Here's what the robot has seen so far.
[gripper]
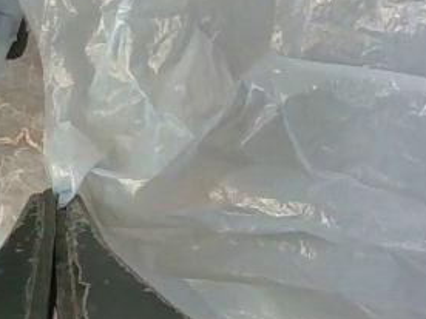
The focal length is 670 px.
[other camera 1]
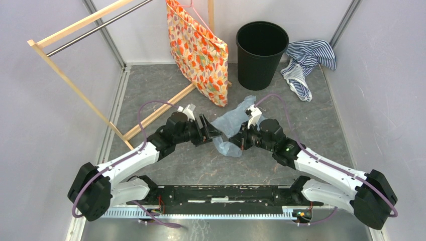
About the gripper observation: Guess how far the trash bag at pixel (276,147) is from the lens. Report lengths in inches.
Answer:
9.9
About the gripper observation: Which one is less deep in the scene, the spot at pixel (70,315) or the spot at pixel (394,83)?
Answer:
spot at pixel (70,315)
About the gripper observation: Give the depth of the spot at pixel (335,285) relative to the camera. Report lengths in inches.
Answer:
9.7
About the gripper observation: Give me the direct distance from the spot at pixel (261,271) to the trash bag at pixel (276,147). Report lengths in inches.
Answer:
1.8
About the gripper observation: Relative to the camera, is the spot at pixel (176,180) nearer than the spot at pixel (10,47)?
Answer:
no
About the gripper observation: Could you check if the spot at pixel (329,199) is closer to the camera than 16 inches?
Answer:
yes
